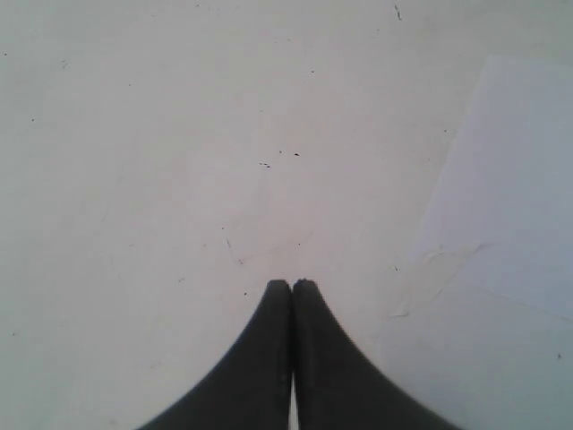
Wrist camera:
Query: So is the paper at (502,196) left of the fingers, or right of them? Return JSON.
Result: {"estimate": "right"}
